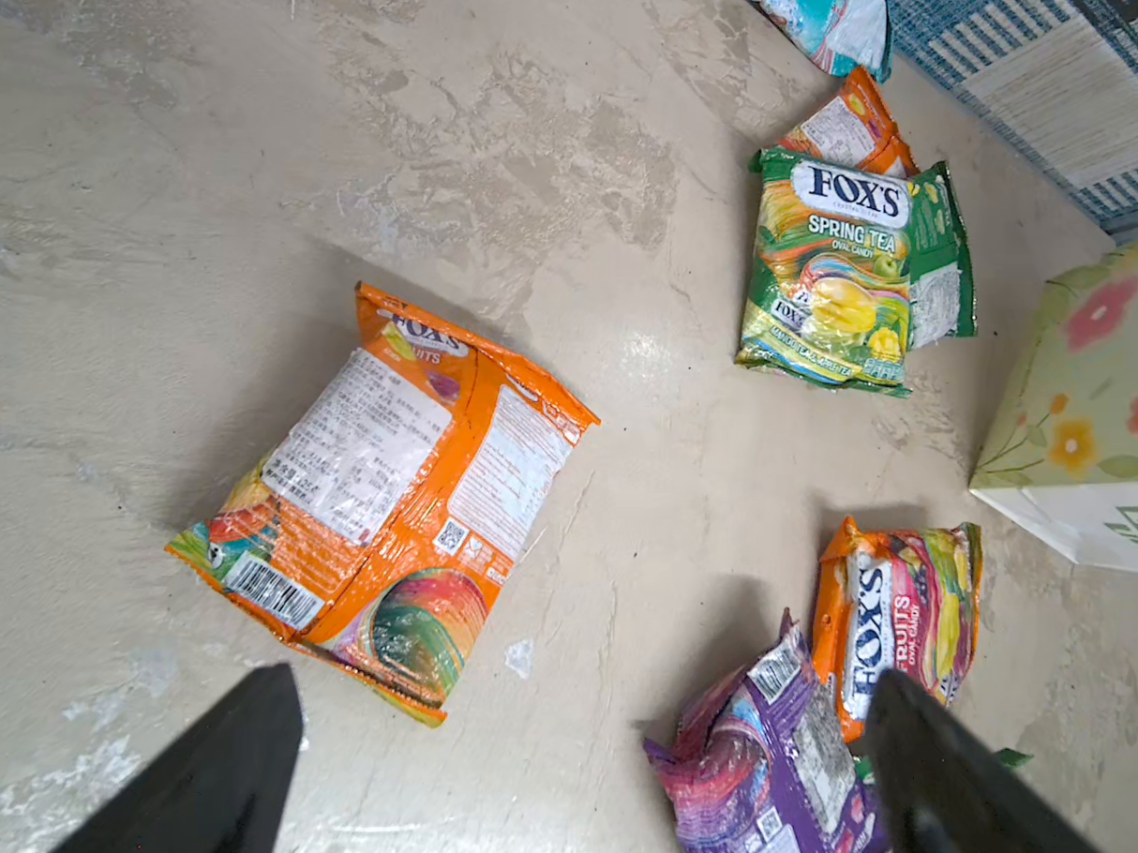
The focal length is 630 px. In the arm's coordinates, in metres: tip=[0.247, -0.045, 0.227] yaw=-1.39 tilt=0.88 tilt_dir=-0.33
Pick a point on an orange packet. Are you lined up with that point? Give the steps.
Orange packet: at (366, 539)
Spot straight below the gripper: (345, 598)
Offset right in the image ~ 0.005 m
Offset up in the image ~ 0.020 m
Image right, in the arm's axes = (cos(yaw), sin(yaw)) = (cos(-1.39), sin(-1.39)) = (0.180, -0.984)
Image up, in the arm's axes = (-sin(yaw), cos(yaw)) = (0.984, 0.180)
Move = offset right * image right + offset up * image up = 0.005 * (0.180, -0.984) + 0.020 * (0.984, 0.180) = (0.021, -0.001) m
Target = tip + move = (0.247, -0.045) + (0.021, -0.001) = (0.268, -0.046) m
Length of the move = sqrt(0.021**2 + (-0.001)**2) = 0.021 m
Lined up (within 0.02 m)? 0.021 >= 0.02, so no
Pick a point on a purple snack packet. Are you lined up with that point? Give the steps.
Purple snack packet: at (779, 832)
Spot straight below the gripper: (345, 598)
Offset right in the image ~ 0.223 m
Offset up in the image ~ -0.116 m
Image right, in the arm's axes = (cos(yaw), sin(yaw)) = (cos(-1.39), sin(-1.39)) = (0.180, -0.984)
Image up, in the arm's axes = (-sin(yaw), cos(yaw)) = (0.984, 0.180)
Move = offset right * image right + offset up * image up = 0.223 * (0.180, -0.984) + (-0.116) * (0.984, 0.180) = (-0.074, -0.240) m
Target = tip + move = (0.247, -0.045) + (-0.074, -0.240) = (0.173, -0.285) m
Length of the move = sqrt((-0.074)**2 + (-0.240)**2) = 0.251 m
Lined up (within 0.02 m)? 0.251 >= 0.02, so no
